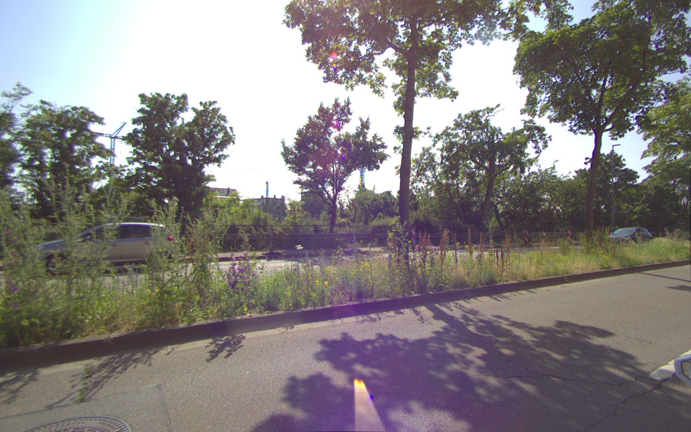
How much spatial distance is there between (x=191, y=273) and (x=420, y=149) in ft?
80.2

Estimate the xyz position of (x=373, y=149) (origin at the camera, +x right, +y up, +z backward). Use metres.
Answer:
(1.41, 3.68, -19.63)

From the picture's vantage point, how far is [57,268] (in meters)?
4.28

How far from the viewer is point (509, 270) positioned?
824 cm

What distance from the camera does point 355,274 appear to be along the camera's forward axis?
608 cm

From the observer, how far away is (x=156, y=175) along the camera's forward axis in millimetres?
17692

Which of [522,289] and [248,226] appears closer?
[522,289]

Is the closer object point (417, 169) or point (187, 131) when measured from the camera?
point (187, 131)

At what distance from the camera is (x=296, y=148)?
21.2 metres

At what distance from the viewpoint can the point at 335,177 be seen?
2212 cm

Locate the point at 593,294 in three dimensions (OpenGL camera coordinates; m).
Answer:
(4.74, -1.41, -6.85)

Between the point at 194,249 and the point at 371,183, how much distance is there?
73.6ft

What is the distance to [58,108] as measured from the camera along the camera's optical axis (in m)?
16.4

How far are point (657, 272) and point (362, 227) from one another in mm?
14553

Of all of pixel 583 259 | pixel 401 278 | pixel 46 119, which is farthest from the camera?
pixel 46 119

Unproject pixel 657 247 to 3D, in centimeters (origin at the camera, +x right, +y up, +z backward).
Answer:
(1182, -106, -1353)

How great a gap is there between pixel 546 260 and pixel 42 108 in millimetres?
20213

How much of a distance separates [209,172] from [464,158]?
2261 cm

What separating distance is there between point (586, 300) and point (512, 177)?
32.4 metres

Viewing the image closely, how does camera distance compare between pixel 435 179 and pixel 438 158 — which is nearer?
pixel 438 158

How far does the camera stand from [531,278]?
825 cm

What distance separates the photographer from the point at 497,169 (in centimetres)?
3016

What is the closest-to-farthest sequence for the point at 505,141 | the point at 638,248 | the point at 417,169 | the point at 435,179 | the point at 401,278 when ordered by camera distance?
1. the point at 401,278
2. the point at 638,248
3. the point at 505,141
4. the point at 417,169
5. the point at 435,179
